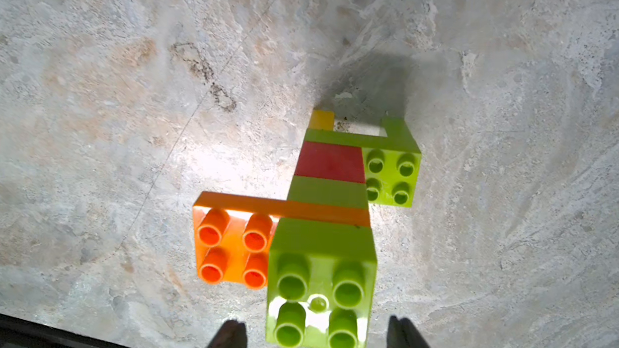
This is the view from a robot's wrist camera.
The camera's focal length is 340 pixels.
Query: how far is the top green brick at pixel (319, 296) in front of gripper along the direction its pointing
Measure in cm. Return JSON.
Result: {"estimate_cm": 1.3}
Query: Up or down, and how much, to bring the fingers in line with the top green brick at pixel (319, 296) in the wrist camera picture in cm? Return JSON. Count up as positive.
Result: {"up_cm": 0.1}
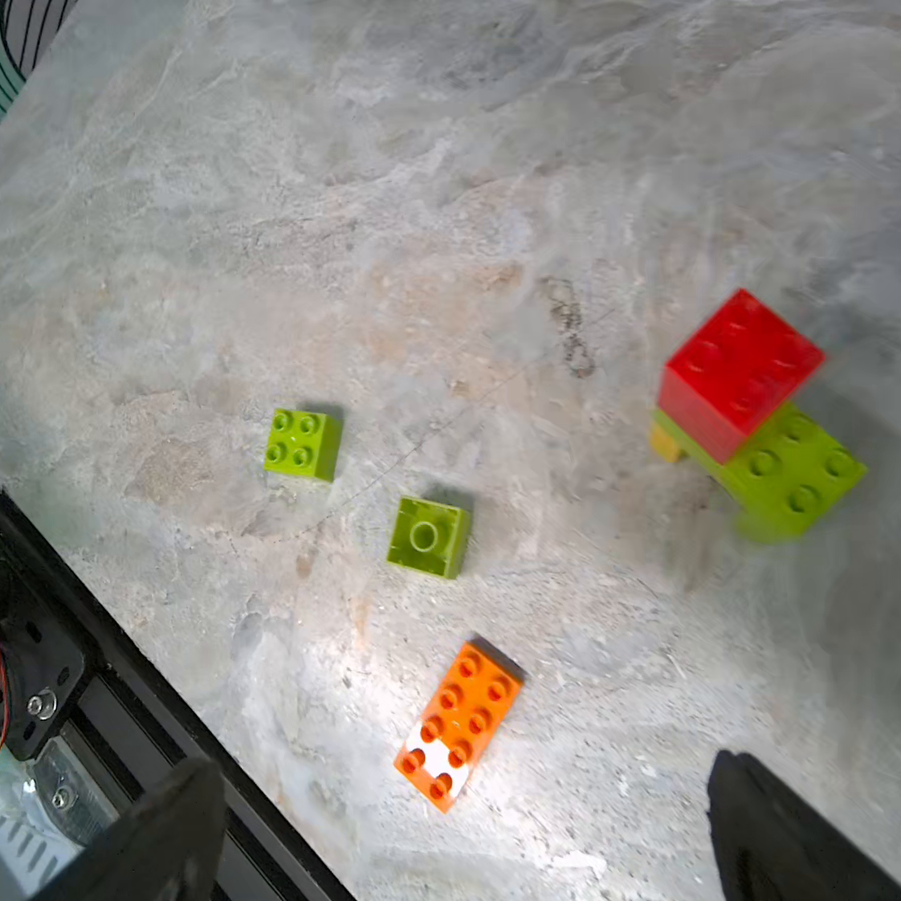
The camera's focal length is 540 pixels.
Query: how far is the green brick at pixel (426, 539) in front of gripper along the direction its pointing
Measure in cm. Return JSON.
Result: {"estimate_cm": 15.8}
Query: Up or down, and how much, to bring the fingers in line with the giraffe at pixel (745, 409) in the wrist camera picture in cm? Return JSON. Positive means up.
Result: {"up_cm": 3.5}
